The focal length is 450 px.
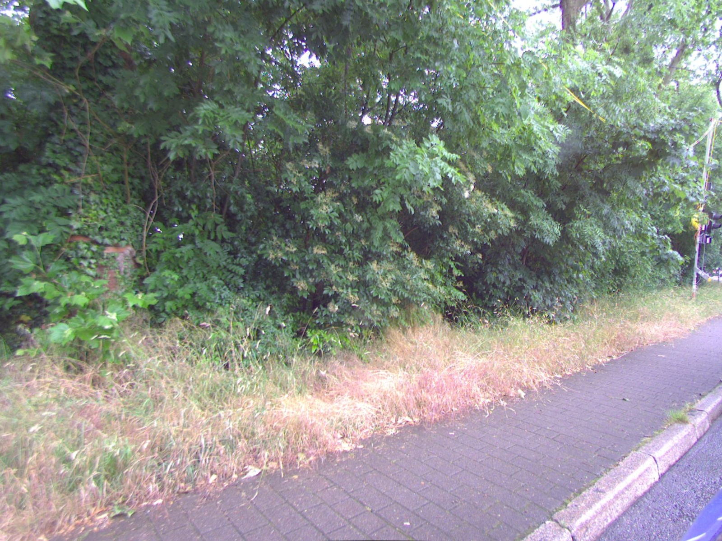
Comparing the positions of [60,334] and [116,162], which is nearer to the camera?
[60,334]

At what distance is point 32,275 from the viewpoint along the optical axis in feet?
11.4

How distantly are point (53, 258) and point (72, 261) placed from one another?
0.50 feet

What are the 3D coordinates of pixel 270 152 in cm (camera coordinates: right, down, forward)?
(-96, -122, 482)

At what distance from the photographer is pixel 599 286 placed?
10.8m

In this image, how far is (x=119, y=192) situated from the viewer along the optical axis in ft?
13.5

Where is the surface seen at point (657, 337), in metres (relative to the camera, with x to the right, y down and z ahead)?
(5.51, 1.21, 8.14)

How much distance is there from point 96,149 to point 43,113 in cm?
48

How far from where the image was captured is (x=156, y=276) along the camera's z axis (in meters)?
4.22

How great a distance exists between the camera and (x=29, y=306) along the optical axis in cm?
381

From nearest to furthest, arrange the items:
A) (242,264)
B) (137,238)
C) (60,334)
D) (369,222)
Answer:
(60,334), (137,238), (242,264), (369,222)

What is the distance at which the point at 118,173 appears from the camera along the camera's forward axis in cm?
410

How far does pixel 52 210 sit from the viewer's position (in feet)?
12.8

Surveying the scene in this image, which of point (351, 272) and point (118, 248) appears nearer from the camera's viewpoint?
point (118, 248)

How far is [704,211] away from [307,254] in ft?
49.7

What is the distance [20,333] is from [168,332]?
43.2 inches

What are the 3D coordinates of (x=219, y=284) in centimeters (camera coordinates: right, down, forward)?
(-152, 14, 488)

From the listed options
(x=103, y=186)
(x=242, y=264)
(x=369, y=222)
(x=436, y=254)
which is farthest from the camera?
(x=436, y=254)

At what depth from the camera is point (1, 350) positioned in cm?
368

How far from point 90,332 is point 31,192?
4.06ft

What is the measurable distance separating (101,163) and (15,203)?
74 centimetres

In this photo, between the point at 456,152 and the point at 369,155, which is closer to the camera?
the point at 456,152

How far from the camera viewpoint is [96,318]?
10.8 ft
